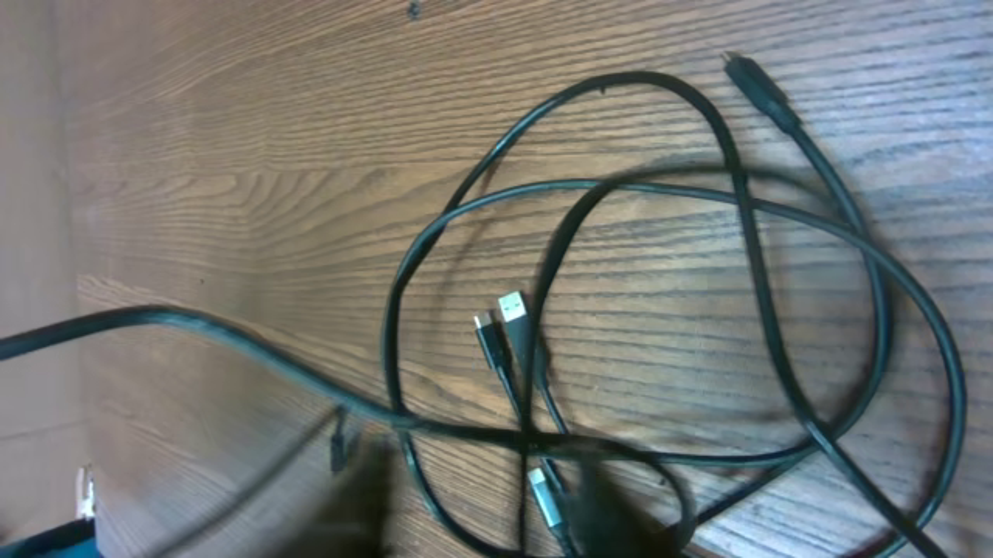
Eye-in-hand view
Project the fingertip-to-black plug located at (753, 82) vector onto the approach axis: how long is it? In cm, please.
~12.9 cm
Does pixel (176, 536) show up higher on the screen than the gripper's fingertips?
no
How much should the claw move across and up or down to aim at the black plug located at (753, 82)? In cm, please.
right 9.6 cm, up 5.9 cm
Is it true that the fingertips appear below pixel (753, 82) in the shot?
yes
